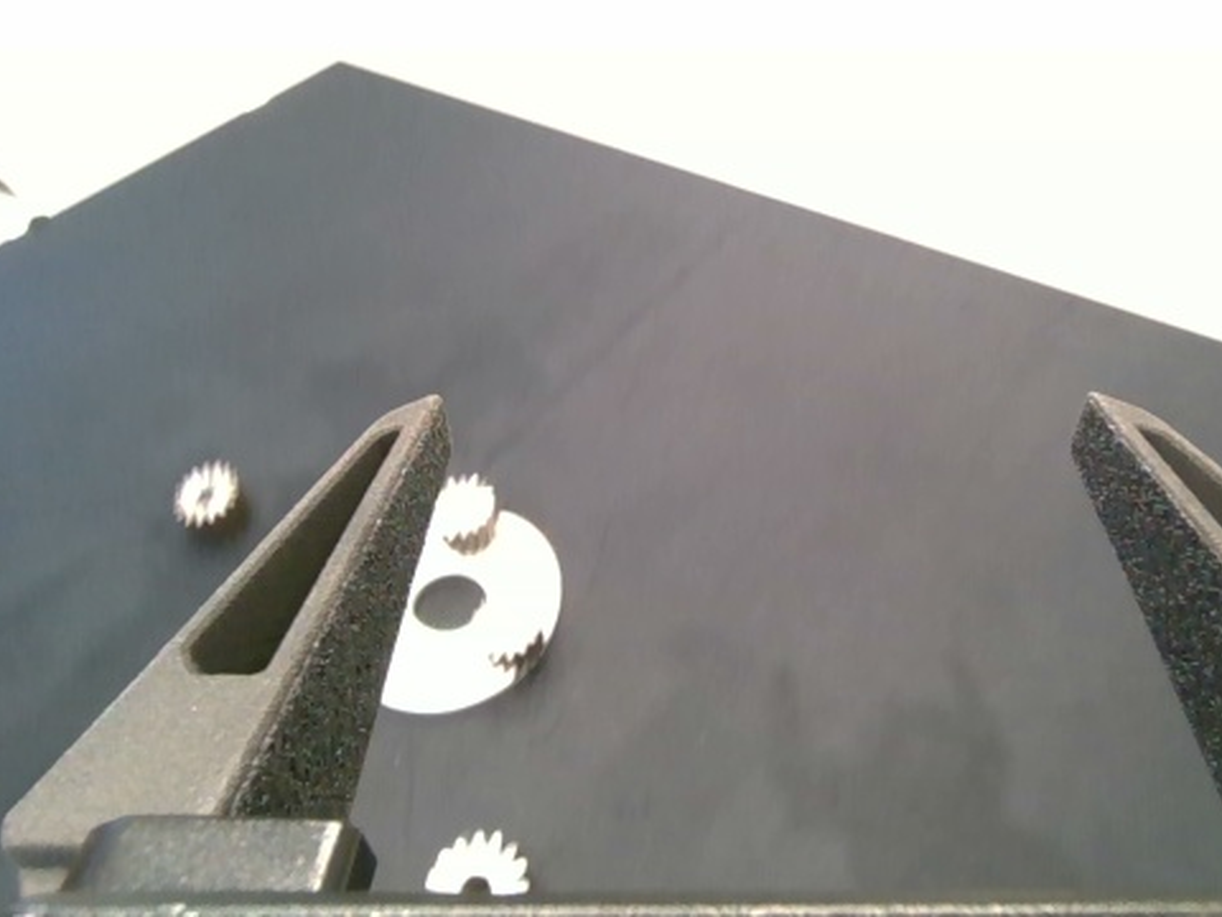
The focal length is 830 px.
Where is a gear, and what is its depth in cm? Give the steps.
Position in the image: (479, 862)
Edge pixels: (436, 863), (525, 863)
Size in the image = 525 - 436 = 89 px
True size ≈ 4.6 cm
Depth = focal length * true size / size in the image = 830 * 4.6 / 89 = 42.9 cm
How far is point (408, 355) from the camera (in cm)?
67.6
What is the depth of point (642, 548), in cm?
55.4
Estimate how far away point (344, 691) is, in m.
0.09
